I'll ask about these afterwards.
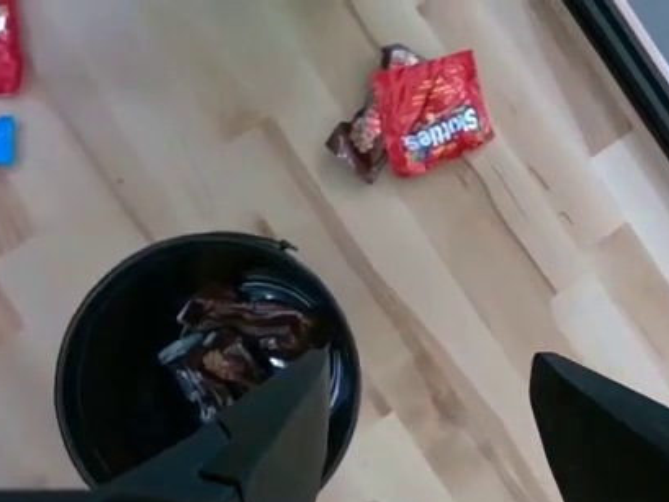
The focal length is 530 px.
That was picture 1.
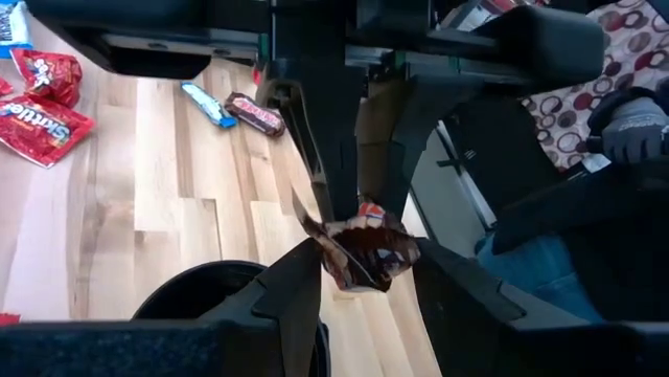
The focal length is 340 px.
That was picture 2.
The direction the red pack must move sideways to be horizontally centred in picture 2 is right.
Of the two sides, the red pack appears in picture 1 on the right.
